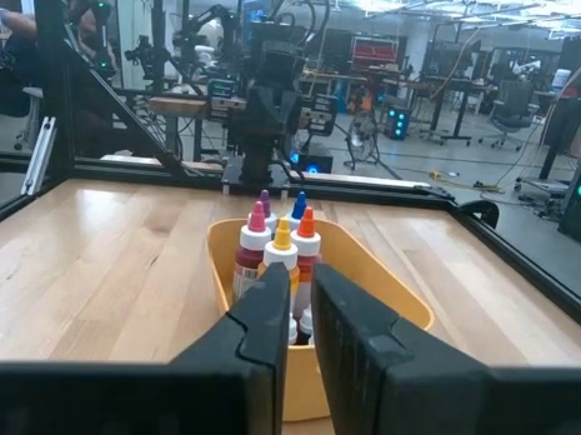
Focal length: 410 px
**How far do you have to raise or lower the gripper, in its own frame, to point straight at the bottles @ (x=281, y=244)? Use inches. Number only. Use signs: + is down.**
3.0

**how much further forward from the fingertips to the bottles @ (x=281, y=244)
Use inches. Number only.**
8.2

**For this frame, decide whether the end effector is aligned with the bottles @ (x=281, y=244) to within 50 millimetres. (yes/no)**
no

